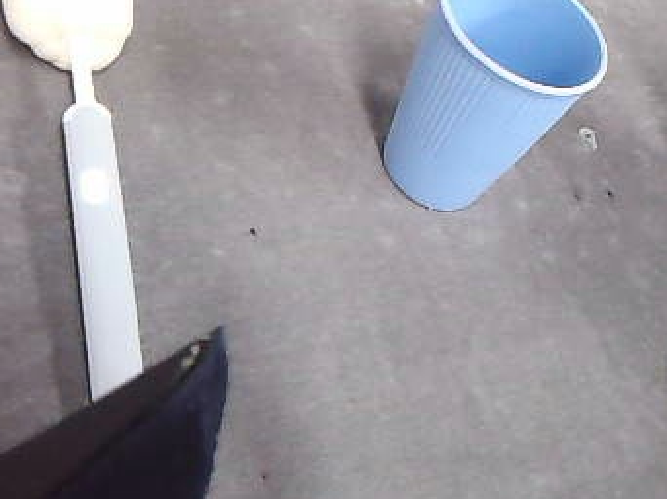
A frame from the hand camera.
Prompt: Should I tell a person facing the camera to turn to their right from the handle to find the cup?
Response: No.

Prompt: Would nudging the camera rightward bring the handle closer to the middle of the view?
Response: No.

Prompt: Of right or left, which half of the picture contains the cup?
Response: Right.

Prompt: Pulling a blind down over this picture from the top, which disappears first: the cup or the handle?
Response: The cup.

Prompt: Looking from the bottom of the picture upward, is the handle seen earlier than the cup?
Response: Yes.

